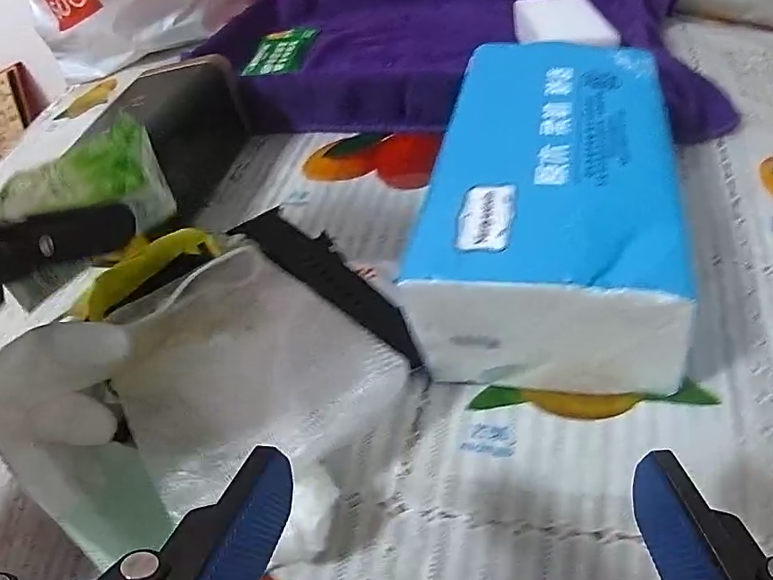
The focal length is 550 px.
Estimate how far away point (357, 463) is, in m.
0.180
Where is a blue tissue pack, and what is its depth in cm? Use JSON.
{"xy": [548, 266], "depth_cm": 15.1}
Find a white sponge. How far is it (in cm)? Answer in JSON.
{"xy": [553, 16], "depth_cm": 31.0}
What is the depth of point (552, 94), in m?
0.202
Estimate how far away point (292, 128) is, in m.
0.316
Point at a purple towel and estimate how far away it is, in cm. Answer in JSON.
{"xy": [355, 89], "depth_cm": 28.6}
